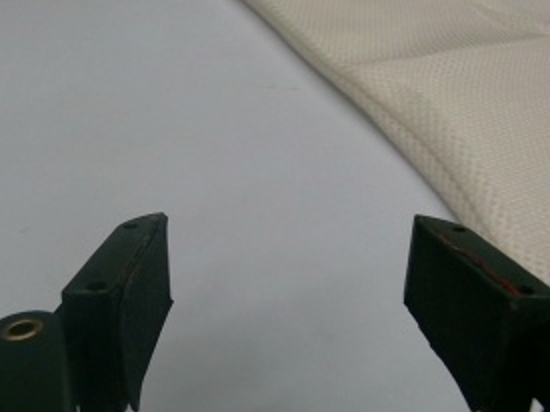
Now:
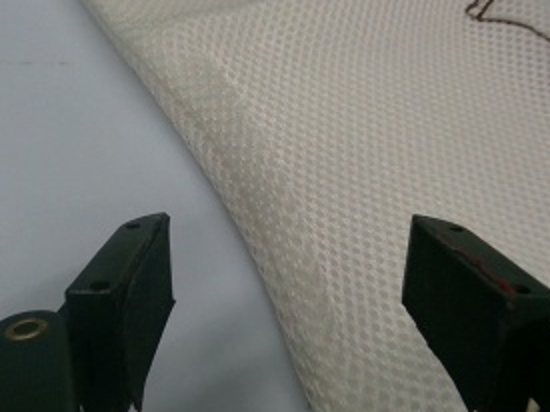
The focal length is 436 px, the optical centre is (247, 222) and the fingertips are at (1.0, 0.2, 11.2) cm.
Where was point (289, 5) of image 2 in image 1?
[446, 57]
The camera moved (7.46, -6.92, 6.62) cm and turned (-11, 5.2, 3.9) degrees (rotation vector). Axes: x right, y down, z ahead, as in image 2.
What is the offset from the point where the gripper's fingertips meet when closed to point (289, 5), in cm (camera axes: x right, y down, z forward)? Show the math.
In image 1: (446, 57)
Lens distortion: small
Without the rotation = (446, 57) rotated by (11, -5.2, -3.9) degrees = (402, -52)
Parallax in x = 402 - 289 = 113 px
Pixels from centre = 402 - 247 = 155 px
Depth = (focal length * move right - pixels from centre * move ahead) / parallax = (436 * 7.46 - 155 * 6.62) / 113 = (3252.56 - 1026.1) / 113 = 2226.46 / 113 = 19.7 cm
Right of the camera = (x - centre x) * depth / focal length = (289 - 247) * 19.7 / 436 = 1.9 cm
Down from the camera = (y - centre y) * depth / focal length = (5 - 222) * 19.7 / 436 = -9.8 cm
From the fingertips = (right, down, depth) - fingertips = (1.9, -9.8, 19.7) - (1.0, 0.2, 11.2) = (0.9, -10.0, 8.5) cm
Would the fingertips close on that exact spot? no
